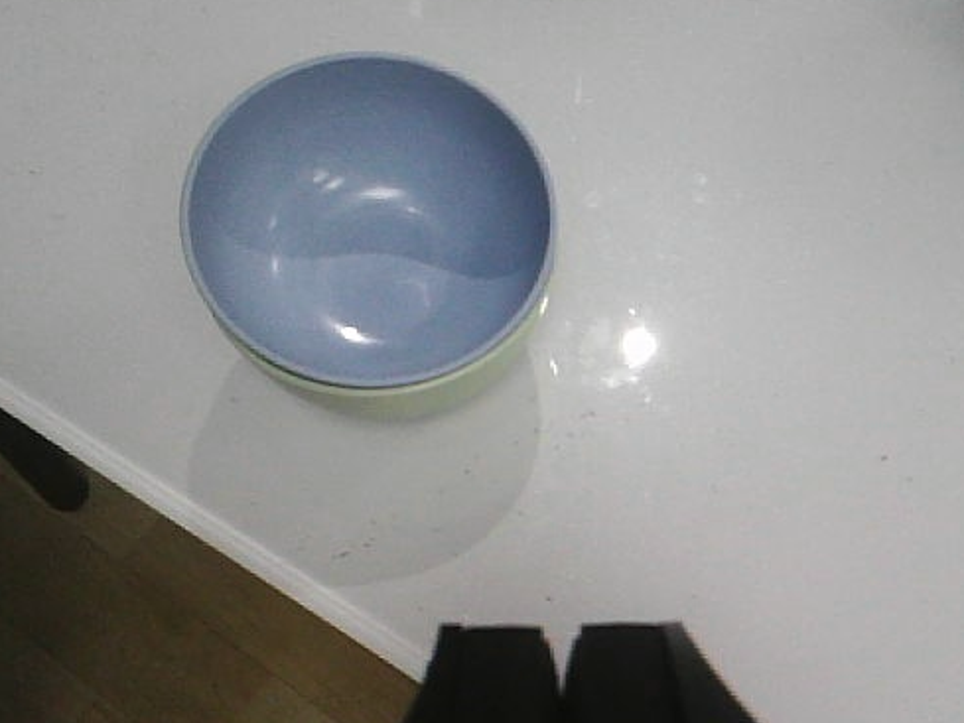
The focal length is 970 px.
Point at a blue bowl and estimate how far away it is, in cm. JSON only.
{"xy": [367, 211], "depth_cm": 42.1}
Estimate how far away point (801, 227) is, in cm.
44.9
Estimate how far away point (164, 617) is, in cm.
112.6
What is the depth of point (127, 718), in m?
1.072
